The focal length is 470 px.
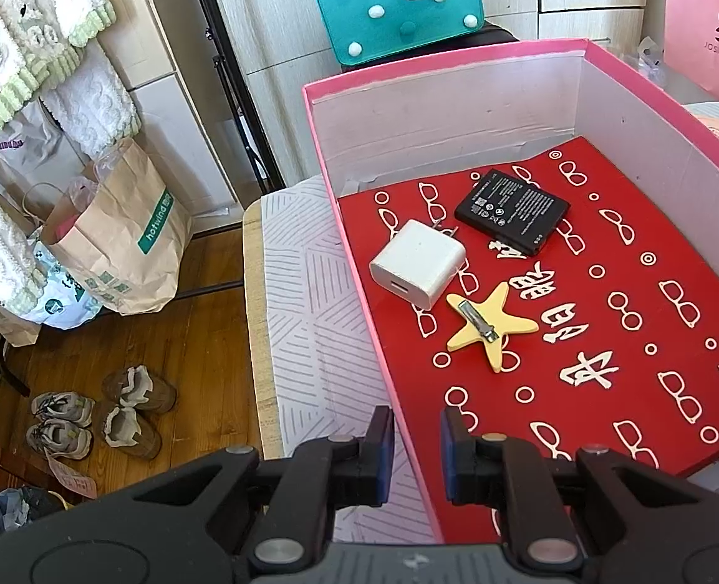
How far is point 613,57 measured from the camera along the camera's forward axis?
247mm

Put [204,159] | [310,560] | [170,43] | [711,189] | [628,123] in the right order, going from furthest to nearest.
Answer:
[204,159] → [170,43] → [628,123] → [711,189] → [310,560]

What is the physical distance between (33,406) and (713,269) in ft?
4.98

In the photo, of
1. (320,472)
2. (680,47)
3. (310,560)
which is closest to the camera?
(310,560)

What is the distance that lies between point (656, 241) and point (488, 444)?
22.7 cm

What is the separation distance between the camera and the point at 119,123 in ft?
3.21

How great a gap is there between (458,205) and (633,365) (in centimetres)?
15.6

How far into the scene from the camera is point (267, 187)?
130.6 centimetres

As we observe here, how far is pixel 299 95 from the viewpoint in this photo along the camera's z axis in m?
1.02

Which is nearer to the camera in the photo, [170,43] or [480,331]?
[480,331]

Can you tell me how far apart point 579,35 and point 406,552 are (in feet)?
4.31

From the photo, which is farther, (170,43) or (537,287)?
(170,43)

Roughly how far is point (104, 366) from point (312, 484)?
4.443ft

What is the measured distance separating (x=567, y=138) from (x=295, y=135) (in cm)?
88.2

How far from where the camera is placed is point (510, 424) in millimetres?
214

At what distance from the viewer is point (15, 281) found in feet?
2.22

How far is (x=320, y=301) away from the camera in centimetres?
29.4

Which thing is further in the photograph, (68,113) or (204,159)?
(204,159)

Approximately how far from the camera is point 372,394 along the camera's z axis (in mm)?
246

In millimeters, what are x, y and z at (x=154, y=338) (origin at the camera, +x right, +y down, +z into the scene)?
(-582, 124, 1221)

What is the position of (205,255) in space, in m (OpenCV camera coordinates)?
(-0.471, -0.114, 1.360)

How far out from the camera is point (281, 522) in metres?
0.07

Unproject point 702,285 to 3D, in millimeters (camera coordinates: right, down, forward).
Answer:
(200, -6, 218)
